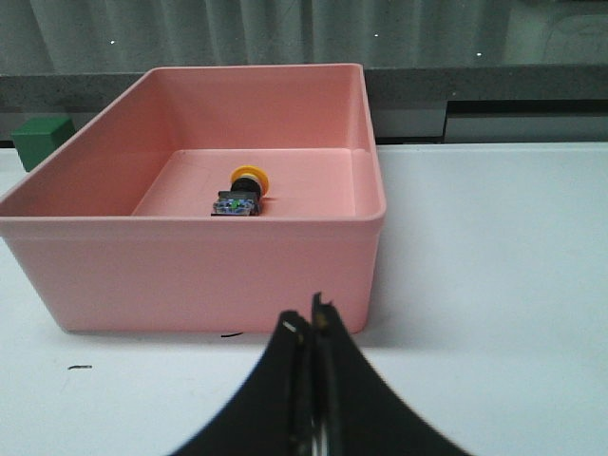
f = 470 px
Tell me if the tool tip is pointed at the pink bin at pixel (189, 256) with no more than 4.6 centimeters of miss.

No

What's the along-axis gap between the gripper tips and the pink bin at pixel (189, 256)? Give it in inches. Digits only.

6.2

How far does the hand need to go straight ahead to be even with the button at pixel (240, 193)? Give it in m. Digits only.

0.305

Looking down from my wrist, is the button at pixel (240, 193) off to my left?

Yes

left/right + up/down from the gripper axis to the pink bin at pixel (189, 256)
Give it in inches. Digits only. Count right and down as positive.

(-2.8, 2.0)

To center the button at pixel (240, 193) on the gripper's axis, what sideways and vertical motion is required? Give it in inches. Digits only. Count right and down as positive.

(-2.4, 2.3)

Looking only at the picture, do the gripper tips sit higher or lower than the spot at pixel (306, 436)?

Higher

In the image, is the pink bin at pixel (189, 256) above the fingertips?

Yes

